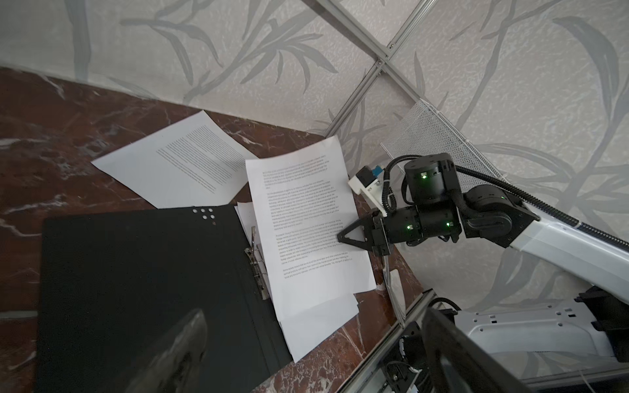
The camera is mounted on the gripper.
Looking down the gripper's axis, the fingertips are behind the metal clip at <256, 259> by 284 millimetres.
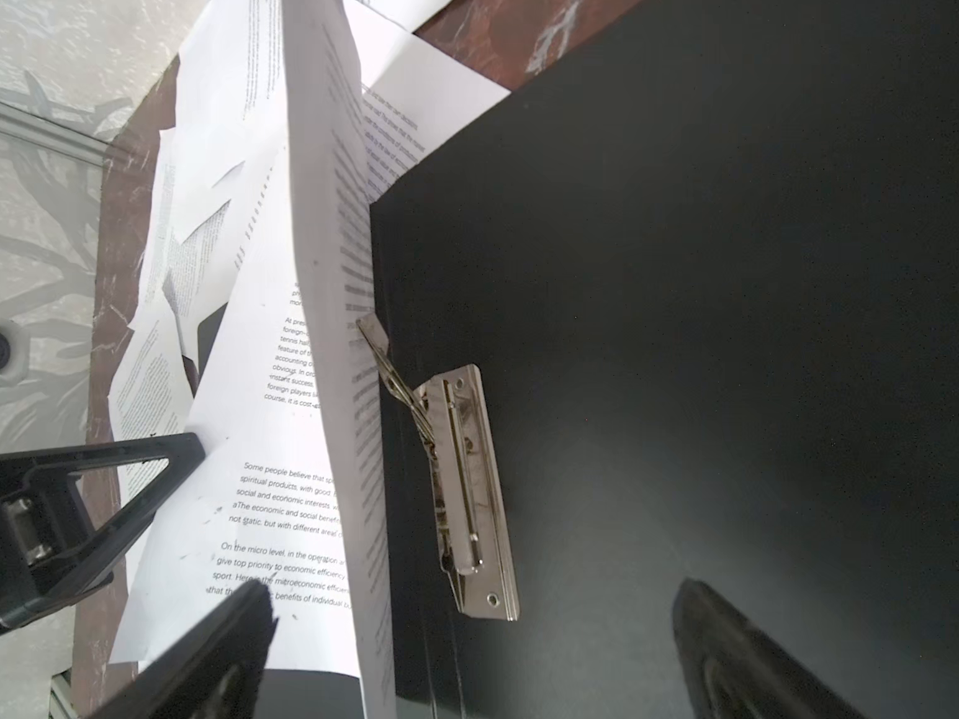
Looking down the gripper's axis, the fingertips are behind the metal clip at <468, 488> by 74 millimetres.
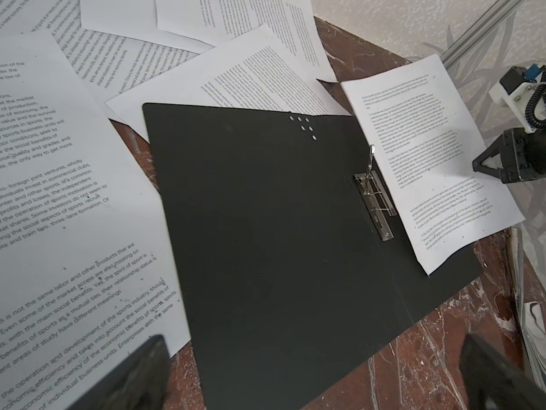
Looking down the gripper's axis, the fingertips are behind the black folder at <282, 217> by 227 millimetres.
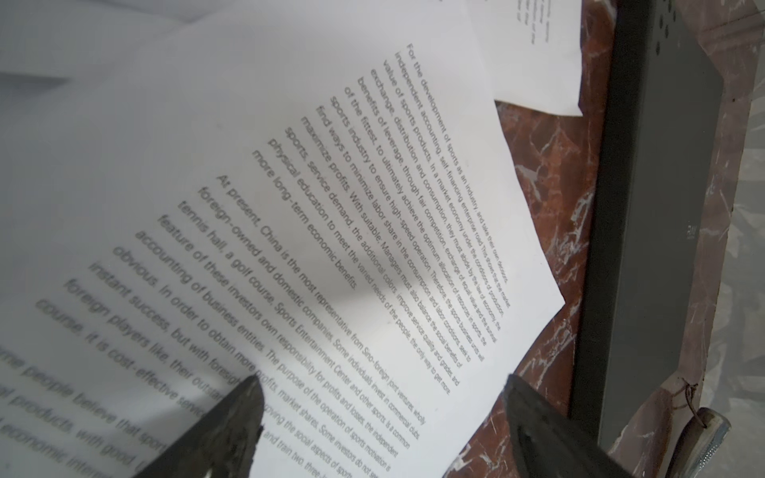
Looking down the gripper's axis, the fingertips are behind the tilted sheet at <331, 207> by 34 millimetres.
